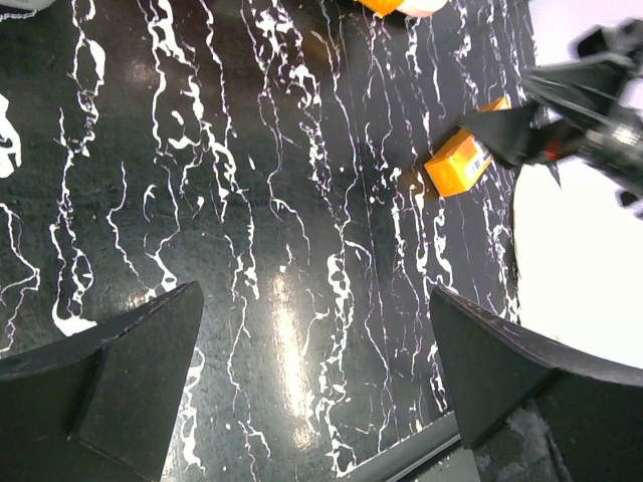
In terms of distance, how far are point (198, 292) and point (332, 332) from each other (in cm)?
24.0

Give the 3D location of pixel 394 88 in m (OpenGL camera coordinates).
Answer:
(0.086, 0.188, -0.470)

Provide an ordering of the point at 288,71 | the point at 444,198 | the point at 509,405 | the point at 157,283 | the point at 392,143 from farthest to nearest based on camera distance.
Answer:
the point at 444,198
the point at 392,143
the point at 288,71
the point at 157,283
the point at 509,405

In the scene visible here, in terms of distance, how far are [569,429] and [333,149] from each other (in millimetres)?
357

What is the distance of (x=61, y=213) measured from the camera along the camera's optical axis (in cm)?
25.2

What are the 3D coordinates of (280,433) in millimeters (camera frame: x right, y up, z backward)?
(-35, -158, -326)

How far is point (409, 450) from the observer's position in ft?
1.363

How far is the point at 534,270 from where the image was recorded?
0.585 metres

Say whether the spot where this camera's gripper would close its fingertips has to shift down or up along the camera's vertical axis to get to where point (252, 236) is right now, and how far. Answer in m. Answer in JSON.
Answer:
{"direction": "up", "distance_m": 0.026}

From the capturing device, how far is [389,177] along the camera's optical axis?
1.457 ft

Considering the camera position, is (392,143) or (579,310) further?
(579,310)

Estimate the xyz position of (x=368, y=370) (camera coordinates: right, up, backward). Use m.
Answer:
(0.045, -0.125, -0.391)

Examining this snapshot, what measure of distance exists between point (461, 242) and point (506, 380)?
1.472 ft

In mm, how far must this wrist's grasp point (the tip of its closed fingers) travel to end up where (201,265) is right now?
179

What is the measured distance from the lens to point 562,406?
0.069m

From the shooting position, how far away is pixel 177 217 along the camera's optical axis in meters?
0.296

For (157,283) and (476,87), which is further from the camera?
(476,87)

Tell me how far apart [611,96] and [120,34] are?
387 mm

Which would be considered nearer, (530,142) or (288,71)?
(288,71)

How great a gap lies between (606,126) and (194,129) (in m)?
0.330

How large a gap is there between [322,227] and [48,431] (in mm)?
320

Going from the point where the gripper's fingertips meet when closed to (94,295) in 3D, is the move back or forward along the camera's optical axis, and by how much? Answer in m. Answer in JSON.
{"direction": "forward", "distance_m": 0.108}

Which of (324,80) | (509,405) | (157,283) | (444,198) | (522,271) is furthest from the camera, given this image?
(522,271)

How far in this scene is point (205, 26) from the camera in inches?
12.99

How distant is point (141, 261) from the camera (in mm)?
277

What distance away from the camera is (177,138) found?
30.4cm

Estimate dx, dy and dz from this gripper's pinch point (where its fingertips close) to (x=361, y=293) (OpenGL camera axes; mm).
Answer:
(41, -30, -248)
